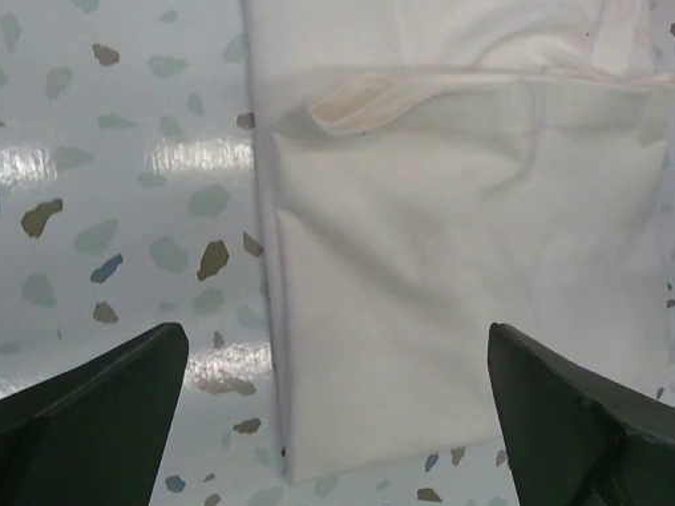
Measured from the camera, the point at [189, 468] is 25.1 centimeters away.
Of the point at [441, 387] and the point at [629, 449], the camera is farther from the point at [441, 387].
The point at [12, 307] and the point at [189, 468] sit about 10.7 centimeters from each other.
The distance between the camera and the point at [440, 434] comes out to 29.6 centimeters.
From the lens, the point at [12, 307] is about 22.2 centimeters away.
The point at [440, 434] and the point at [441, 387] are 2.8 centimeters apart.
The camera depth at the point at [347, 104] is 24.1 centimeters.
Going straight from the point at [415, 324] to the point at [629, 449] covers 21.3 centimeters.
